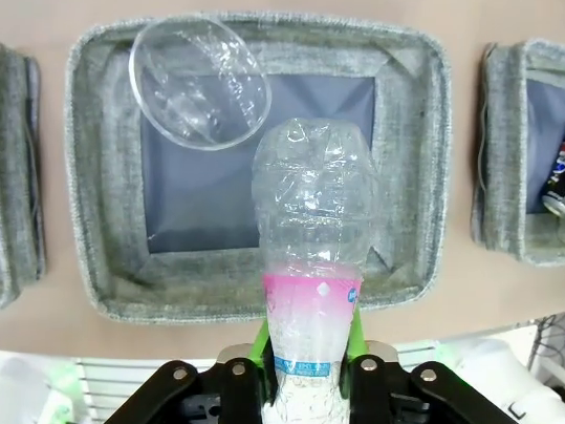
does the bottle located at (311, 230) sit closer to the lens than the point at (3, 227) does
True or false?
True
